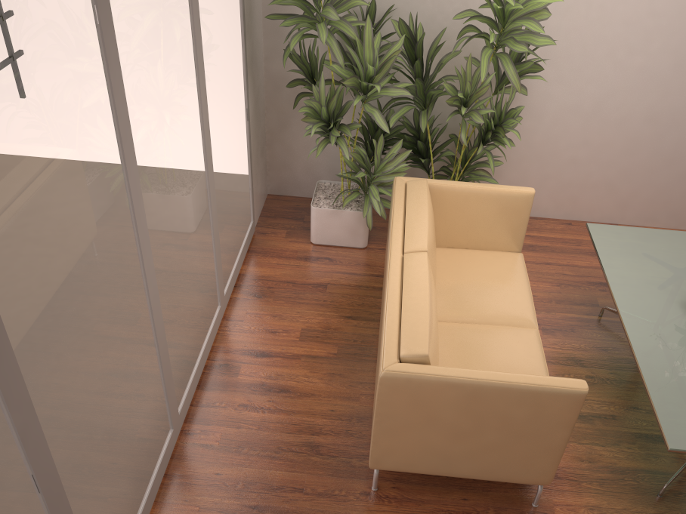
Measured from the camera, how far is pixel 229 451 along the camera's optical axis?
331 cm

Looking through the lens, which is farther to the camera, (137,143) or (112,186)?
(137,143)

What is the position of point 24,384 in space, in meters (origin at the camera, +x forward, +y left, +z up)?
(1.82, 0.88, -0.35)

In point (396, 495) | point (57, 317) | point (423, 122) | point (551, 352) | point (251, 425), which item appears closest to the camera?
point (57, 317)

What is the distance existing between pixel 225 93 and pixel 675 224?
3694 millimetres

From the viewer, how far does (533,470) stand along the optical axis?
9.69 ft

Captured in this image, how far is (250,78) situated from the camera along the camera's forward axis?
15.0ft

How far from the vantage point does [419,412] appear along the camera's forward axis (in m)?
2.81

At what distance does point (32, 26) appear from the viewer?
1813 millimetres

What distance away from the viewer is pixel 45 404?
6.42 ft

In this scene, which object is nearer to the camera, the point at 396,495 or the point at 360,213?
the point at 396,495

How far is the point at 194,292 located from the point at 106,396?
45.3 inches

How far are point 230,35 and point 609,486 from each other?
3175mm

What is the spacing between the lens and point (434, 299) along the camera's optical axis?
3.17 m

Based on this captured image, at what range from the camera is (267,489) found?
313 cm

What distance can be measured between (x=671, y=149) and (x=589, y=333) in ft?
5.72

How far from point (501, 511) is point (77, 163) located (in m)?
2.38

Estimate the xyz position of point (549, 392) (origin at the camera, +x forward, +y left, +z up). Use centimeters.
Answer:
(269, -85, -56)

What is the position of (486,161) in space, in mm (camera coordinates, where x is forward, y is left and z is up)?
(4976, -1053, 694)

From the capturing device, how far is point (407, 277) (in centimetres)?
324

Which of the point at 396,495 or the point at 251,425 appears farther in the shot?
the point at 251,425

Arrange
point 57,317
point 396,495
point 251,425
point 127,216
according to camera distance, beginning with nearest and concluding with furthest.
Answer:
point 57,317 → point 127,216 → point 396,495 → point 251,425

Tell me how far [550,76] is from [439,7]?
0.92m
